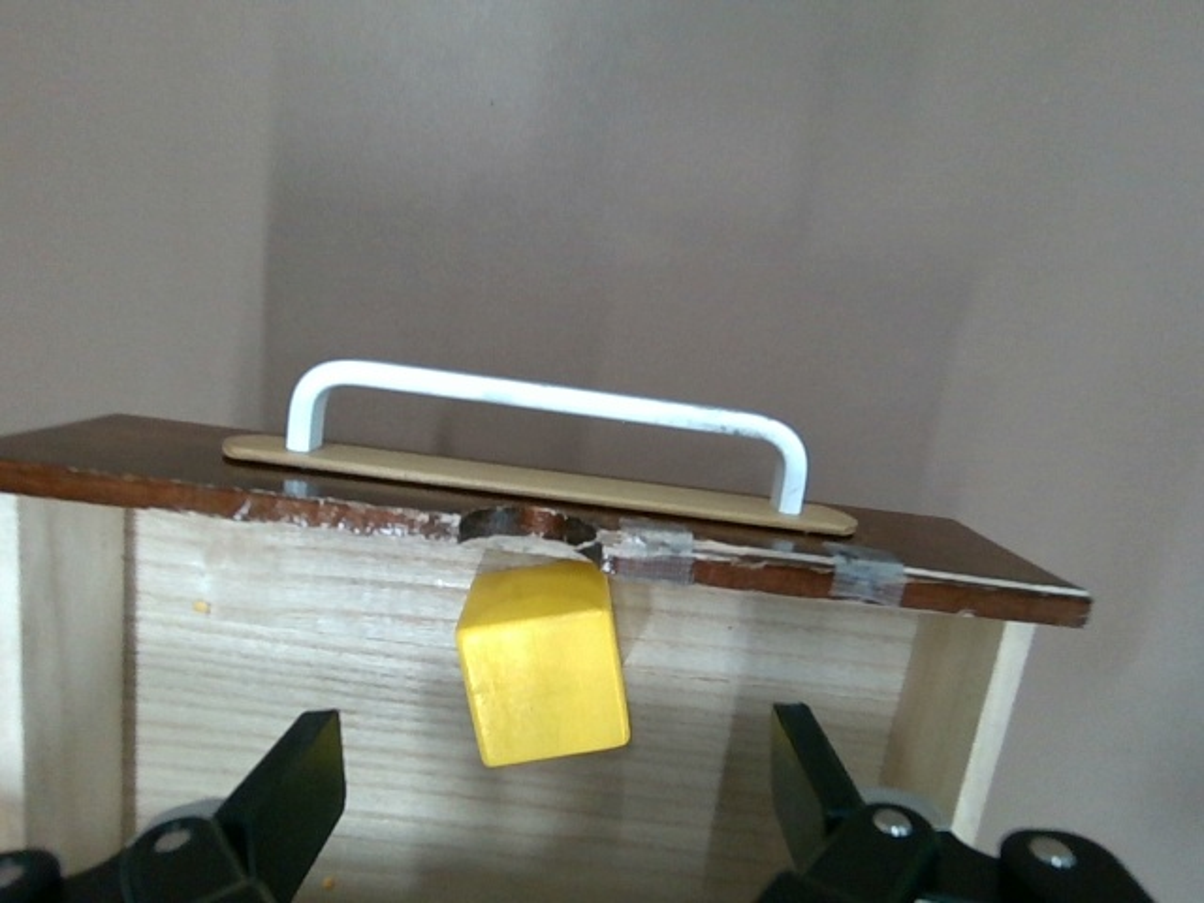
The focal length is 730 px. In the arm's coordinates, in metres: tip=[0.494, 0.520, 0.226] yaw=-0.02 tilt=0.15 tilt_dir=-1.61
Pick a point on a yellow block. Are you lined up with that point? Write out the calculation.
Yellow block: pixel (537, 640)
Spot straight below the gripper: (570, 588)
Error right in the image: about -0.011 m
Error up in the image: about -0.012 m
Image right, in the arm's axes = (cos(yaw), sin(yaw)) = (cos(-0.02), sin(-0.02)) = (1.000, -0.020)
Image up, in the arm's axes = (-sin(yaw), cos(yaw)) = (0.020, 1.000)
Move = error right * image right + error up * image up = -0.011 * (1.000, -0.020) + (-0.012) * (0.020, 1.000) = (-0.011, -0.012) m
Goal = tip + move = (0.494, 0.520) + (-0.011, -0.012) = (0.483, 0.508) m
Distance to move = sqrt((-0.011)^2 + (-0.012)^2) = 0.016 m
Lined up (within 0.02 m)? 0.016 < 0.02, so yes
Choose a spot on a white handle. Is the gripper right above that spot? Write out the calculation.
White handle: pixel (365, 375)
Spot straight below the gripper: (570, 588)
Error right in the image: about -0.061 m
Error up in the image: about 0.067 m
Image right, in the arm's axes = (cos(yaw), sin(yaw)) = (cos(-0.02), sin(-0.02)) = (1.000, -0.020)
Image up, in the arm's axes = (-sin(yaw), cos(yaw)) = (0.020, 1.000)
Move = error right * image right + error up * image up = -0.061 * (1.000, -0.020) + 0.067 * (0.020, 1.000) = (-0.060, 0.068) m
Goal = tip + move = (0.494, 0.520) + (-0.060, 0.068) = (0.434, 0.588) m
Distance to move = sqrt((-0.060)^2 + 0.068^2) = 0.091 m
Lined up (within 0.02 m)? 0.091 >= 0.02, so no
